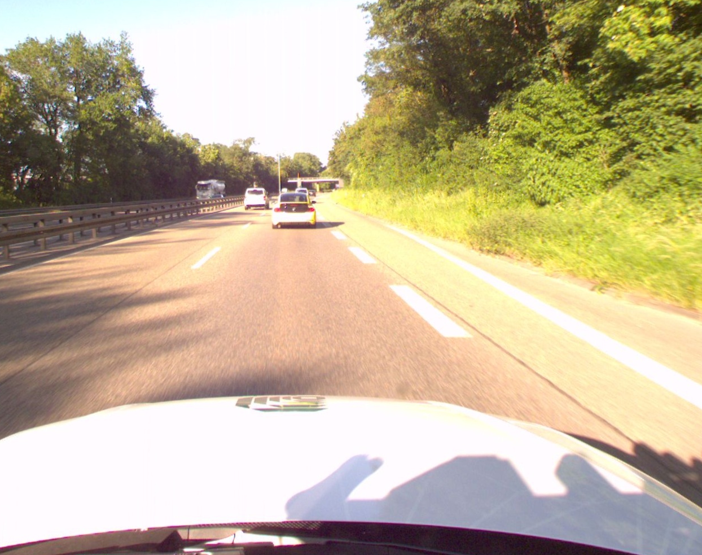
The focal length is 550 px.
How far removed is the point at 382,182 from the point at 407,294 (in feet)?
136

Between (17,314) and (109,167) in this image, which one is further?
(109,167)

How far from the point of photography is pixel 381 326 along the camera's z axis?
6.35 metres

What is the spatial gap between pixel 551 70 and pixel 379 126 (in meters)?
26.8

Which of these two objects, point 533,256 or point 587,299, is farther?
point 533,256

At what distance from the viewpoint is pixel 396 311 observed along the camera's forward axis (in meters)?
7.17

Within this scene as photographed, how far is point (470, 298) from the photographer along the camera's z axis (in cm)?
816

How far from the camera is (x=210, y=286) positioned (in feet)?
28.2

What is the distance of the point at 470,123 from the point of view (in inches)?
1113

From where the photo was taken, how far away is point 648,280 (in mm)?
8114

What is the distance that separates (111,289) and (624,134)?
1377 cm

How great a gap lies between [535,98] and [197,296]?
1556 centimetres

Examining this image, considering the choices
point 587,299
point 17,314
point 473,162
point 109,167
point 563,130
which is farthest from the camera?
point 109,167

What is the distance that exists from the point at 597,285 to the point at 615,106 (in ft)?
27.2

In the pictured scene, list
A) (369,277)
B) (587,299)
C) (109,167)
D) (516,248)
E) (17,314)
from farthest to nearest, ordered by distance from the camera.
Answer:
(109,167) > (516,248) > (369,277) > (587,299) > (17,314)

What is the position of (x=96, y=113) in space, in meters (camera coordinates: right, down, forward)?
(-26.20, -16.39, 51.32)

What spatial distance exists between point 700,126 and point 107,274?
13495mm

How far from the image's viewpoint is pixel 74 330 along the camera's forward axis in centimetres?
576

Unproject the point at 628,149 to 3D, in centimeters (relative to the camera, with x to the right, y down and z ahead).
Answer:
(756, -359, 1607)

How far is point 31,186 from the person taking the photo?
4606 centimetres

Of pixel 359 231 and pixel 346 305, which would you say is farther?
pixel 359 231

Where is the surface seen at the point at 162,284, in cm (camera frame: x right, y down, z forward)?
(-311, 13, 873)

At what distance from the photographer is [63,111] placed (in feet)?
178
